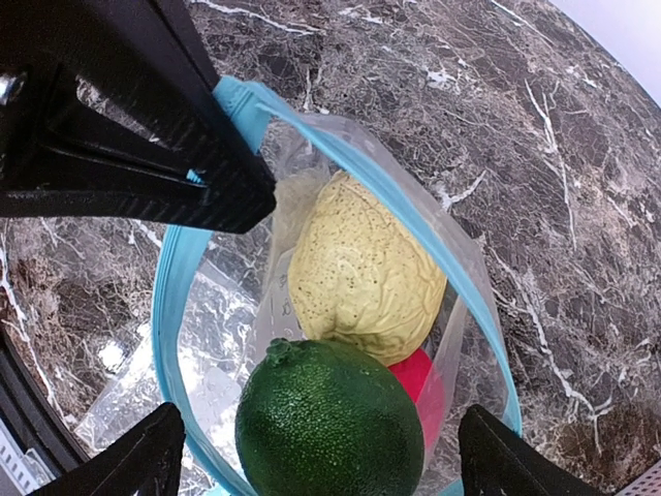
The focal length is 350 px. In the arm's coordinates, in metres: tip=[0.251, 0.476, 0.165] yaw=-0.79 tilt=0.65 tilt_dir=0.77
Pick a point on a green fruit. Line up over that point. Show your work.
Green fruit: at (328, 423)
Where the gripper would land: (322, 428)
Gap right in the image ≈ 0.001 m
Gap up in the image ≈ 0.003 m
Image right, in the arm's axes = (cos(yaw), sin(yaw)) = (cos(-0.79), sin(-0.79)) = (0.704, -0.710)
Image up, in the arm's axes = (-sin(yaw), cos(yaw)) = (0.710, 0.704)
Move = gap right × image right + gap up × image up = 0.001 × (0.704, -0.710) + 0.003 × (0.710, 0.704) = (0.003, 0.001) m
Goal = tip + move = (0.251, 0.476) + (0.003, 0.001) = (0.254, 0.477) m
Distance to move = √(0.003² + 0.001²) = 0.003 m
Lined up to begin with (within 0.02 m)? 0.003 < 0.02, so yes
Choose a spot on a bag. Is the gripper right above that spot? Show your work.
Bag: at (221, 295)
Where the gripper would land: (322, 428)
Gap right in the image ≈ -0.074 m
Gap up in the image ≈ 0.049 m
Image right, in the arm's axes = (cos(yaw), sin(yaw)) = (cos(-0.79), sin(-0.79)) = (0.704, -0.710)
Image up, in the arm's axes = (-sin(yaw), cos(yaw)) = (0.710, 0.704)
Move = gap right × image right + gap up × image up = -0.074 × (0.704, -0.710) + 0.049 × (0.710, 0.704) = (-0.017, 0.087) m
Goal = tip + move = (0.251, 0.476) + (-0.017, 0.087) = (0.234, 0.563) m
Distance to move = √((-0.017)² + 0.087²) = 0.089 m
Lined up (within 0.02 m)? 0.089 ≥ 0.02, so no
